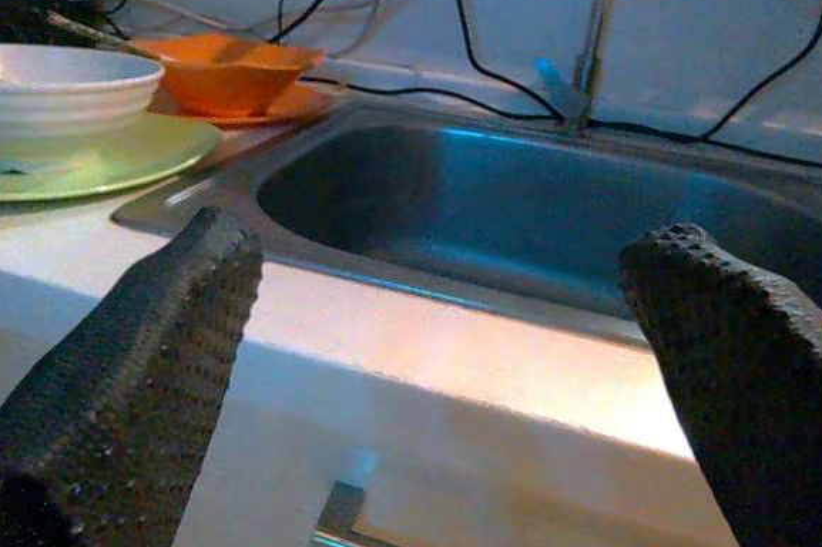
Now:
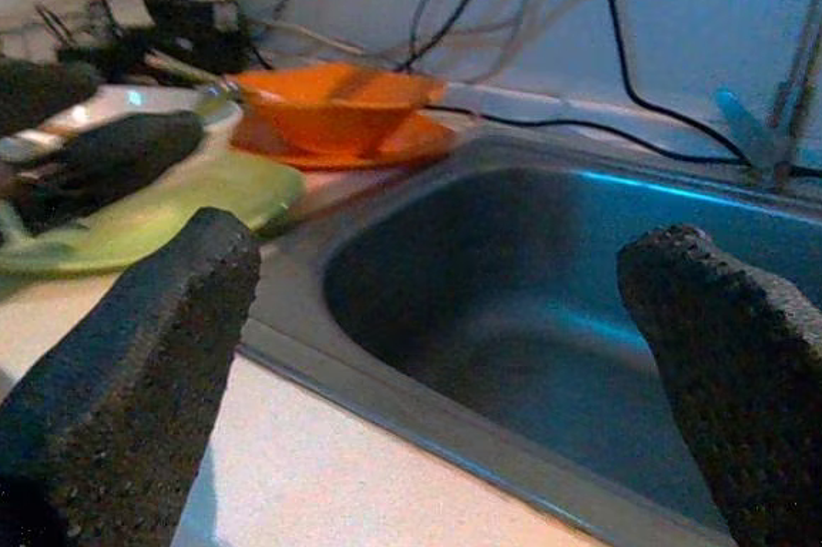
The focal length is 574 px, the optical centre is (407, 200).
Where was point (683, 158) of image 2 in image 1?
[513, 116]
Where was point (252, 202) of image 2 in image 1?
[179, 148]
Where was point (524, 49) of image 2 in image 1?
[382, 26]
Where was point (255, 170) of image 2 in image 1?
[168, 123]
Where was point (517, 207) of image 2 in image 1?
[389, 158]
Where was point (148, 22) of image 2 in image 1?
out of view
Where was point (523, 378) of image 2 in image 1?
hidden
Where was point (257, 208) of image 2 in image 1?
[185, 151]
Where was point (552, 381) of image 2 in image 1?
hidden
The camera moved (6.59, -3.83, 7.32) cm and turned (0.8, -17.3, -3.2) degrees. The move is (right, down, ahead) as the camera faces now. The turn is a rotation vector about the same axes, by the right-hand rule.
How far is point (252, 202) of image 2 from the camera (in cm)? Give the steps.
Same point in image 1: (179, 148)
Lens distortion: small
Without the rotation = (179, 148) rotated by (-0.8, 17.3, 3.2) degrees = (366, 152)
Parallax in x = 366 - 252 = 114 px
Pixels from centre = 366 - 407 = -41 px
Depth = (focal length * move right - pixels from centre * move ahead) / parallax = (574 * 6.59 - (-41) * 7.32) / 114 = (3782.66 - (-300.12)) / 114 = 4082.78 / 114 = 35.8 cm
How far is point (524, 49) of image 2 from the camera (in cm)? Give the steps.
Same point in image 1: (382, 26)
Lens distortion: small
Without the rotation = (382, 26) rotated by (-0.8, 17.3, 3.2) degrees = (568, 33)
Parallax in x = 568 - 524 = 44 px
Pixels from centre = 568 - 407 = 161 px
Depth = (focal length * move right - pixels from centre * move ahead) / parallax = (574 * 6.59 - 161 * 7.32) / 44 = (3782.66 - 1178.52) / 44 = 2604.14 / 44 = 59.2 cm
